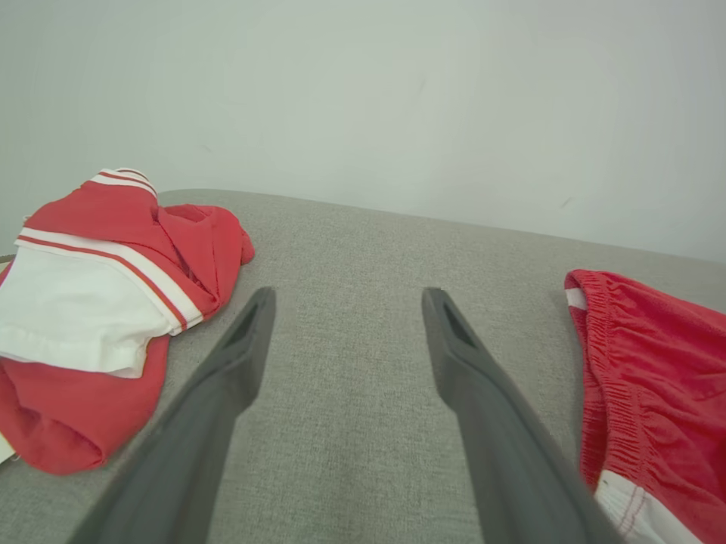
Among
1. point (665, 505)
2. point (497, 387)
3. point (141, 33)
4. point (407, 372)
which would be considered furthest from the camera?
point (141, 33)

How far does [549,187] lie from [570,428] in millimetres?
440

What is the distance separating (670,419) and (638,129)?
1.559 feet

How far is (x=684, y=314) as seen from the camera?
0.250 metres

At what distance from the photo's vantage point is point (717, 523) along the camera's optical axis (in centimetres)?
14.3

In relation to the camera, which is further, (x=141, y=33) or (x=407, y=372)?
(x=141, y=33)

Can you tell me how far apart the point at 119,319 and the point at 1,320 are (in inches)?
2.38

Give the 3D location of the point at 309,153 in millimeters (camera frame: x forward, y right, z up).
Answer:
(539, -80, 176)

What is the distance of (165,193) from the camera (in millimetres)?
445

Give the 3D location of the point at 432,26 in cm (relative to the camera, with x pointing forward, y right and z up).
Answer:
(46.1, 8.6, 30.6)

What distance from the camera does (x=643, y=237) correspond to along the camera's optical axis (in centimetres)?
58.7

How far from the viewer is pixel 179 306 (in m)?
0.212

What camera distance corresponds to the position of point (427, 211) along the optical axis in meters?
0.578

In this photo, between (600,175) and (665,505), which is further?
(600,175)

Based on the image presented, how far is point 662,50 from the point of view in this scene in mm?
464

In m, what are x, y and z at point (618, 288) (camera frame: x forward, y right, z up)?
(0.269, 0.185, -0.012)

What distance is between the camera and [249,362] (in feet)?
0.261

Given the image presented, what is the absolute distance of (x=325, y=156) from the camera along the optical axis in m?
0.541

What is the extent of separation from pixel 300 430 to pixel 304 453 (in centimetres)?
1.3

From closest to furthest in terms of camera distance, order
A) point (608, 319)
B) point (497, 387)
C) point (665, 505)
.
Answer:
point (497, 387) < point (665, 505) < point (608, 319)

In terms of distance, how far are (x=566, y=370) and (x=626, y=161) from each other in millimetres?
441

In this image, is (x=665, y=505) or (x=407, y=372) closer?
(x=665, y=505)

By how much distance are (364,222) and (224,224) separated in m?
0.159
